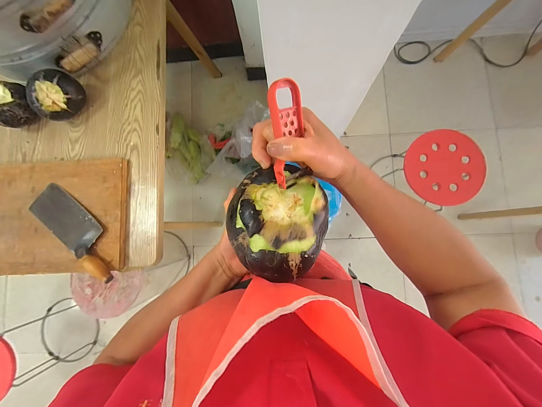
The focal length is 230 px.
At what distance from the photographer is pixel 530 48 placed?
1.36m

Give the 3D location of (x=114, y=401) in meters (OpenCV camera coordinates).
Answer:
(-0.120, 0.152, 0.175)

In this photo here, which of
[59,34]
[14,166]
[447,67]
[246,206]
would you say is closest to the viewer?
[246,206]

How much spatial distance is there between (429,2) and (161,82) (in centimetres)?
150.4

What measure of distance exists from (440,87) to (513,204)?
76.3 cm

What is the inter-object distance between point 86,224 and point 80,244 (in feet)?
0.18

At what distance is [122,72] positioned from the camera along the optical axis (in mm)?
720

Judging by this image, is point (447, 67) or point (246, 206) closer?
point (246, 206)

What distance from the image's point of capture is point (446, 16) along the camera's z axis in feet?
4.03

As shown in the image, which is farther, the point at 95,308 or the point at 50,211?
the point at 95,308

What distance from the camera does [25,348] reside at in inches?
46.72

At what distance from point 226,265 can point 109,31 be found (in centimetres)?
84.8

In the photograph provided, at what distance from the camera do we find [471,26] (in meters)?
1.18

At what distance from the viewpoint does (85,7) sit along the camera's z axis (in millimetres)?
617

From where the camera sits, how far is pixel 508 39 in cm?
133.5

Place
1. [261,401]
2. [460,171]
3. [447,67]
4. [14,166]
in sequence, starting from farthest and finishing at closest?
[447,67], [460,171], [14,166], [261,401]

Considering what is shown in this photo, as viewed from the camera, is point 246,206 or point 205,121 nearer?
point 246,206

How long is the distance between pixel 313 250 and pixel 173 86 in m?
1.58

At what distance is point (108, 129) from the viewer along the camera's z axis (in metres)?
0.70

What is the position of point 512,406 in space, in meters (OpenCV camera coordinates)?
(0.154, 0.129, 0.146)

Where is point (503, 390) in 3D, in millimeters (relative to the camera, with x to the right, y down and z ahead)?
(157, 126, 154)

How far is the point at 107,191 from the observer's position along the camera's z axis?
2.153 feet

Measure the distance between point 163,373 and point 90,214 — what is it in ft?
2.04
